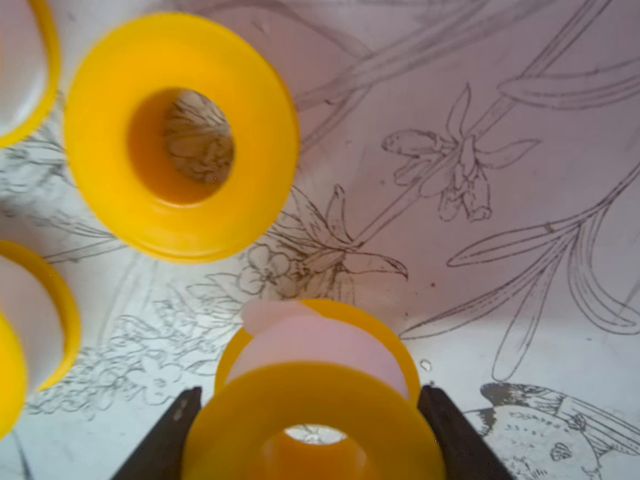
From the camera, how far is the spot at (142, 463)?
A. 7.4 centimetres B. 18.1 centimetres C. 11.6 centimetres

A

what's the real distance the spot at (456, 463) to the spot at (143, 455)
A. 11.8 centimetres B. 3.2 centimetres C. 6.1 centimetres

C

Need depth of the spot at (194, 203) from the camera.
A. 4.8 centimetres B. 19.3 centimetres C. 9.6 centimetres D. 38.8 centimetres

C

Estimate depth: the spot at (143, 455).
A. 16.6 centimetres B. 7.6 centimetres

B

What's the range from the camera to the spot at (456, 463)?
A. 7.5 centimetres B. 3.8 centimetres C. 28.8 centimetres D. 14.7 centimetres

A

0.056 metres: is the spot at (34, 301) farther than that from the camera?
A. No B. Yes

B

